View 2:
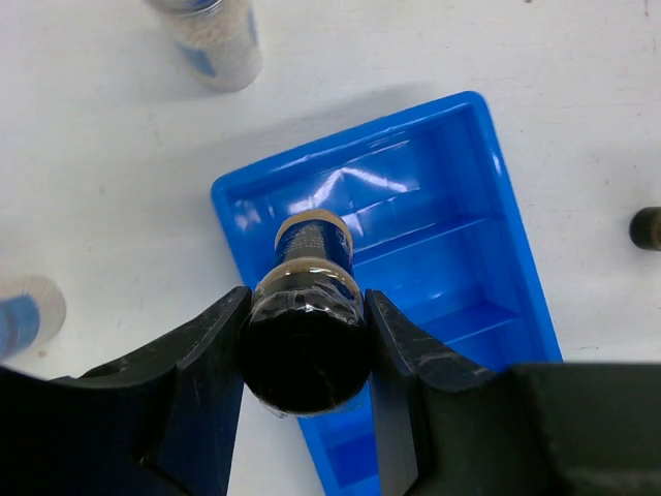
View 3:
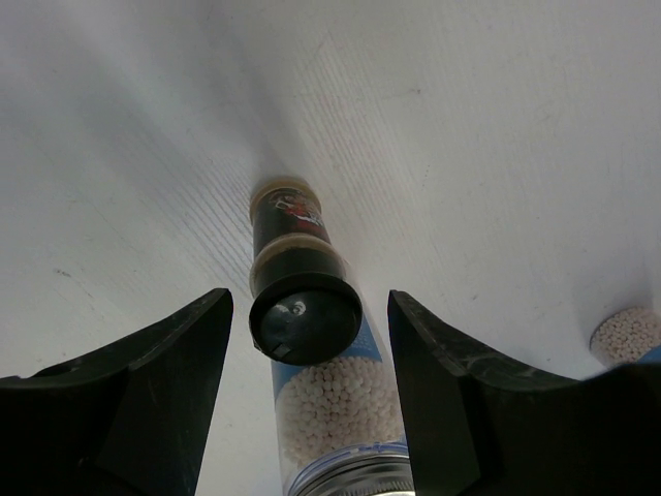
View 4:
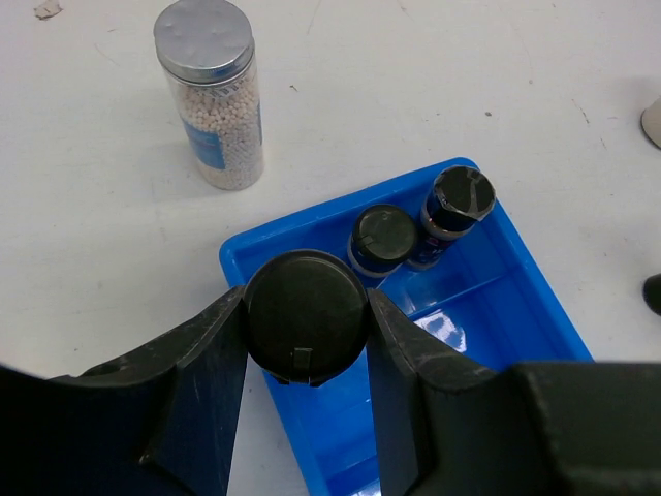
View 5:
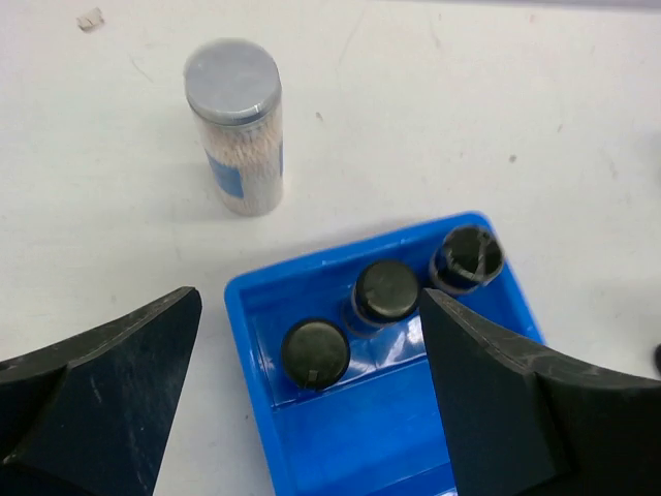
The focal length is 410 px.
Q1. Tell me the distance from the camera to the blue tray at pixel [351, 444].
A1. 31.8cm

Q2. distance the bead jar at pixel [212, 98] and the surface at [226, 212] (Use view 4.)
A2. 12.2cm

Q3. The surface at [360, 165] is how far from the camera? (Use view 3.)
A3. 22.9cm

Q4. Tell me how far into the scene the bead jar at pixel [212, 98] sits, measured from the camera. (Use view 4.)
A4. 25.8cm

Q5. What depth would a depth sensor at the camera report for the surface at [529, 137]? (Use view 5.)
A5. 43.5cm

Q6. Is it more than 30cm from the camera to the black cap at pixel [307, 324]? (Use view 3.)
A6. no

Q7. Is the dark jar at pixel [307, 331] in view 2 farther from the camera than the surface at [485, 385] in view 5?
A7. yes

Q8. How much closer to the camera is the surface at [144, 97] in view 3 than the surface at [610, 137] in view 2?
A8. 18.0cm

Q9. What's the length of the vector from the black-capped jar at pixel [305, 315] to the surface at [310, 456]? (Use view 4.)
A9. 13.9cm

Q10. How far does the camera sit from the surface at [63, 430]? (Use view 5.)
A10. 7.6cm

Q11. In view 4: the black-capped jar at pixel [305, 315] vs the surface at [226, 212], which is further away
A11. the surface at [226, 212]

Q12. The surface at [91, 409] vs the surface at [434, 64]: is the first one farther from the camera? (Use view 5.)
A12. no

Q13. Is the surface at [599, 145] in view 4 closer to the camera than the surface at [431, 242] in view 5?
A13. no

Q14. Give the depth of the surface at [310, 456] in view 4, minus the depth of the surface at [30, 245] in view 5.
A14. -12.4cm

